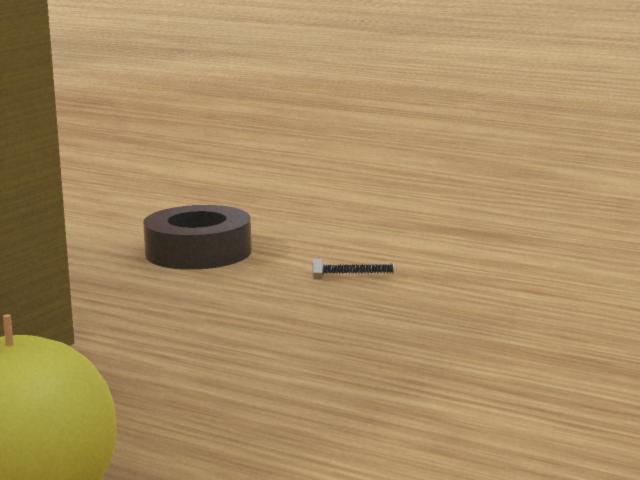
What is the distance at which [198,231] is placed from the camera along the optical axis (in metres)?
0.69

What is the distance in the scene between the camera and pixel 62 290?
585 millimetres

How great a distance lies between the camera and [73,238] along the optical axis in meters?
0.75

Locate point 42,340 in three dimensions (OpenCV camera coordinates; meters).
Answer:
(-0.092, 0.033, 0.440)

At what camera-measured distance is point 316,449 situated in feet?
1.61

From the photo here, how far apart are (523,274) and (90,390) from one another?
30.7cm

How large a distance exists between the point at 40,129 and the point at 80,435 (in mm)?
181

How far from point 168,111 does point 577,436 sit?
0.66 meters

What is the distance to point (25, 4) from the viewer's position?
21.32 inches

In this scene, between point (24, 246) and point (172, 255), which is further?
point (172, 255)

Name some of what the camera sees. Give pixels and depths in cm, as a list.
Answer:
- bolt [348,268]: 67.3 cm

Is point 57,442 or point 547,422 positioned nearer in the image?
point 57,442

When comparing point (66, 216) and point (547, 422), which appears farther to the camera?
point (66, 216)

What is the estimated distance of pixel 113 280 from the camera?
2.231ft

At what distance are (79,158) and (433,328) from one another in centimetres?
41.0

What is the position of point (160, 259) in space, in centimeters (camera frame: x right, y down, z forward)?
(-8.4, 1.0, 69.9)

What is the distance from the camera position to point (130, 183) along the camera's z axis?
2.845 ft

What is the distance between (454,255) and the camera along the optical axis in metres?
0.71
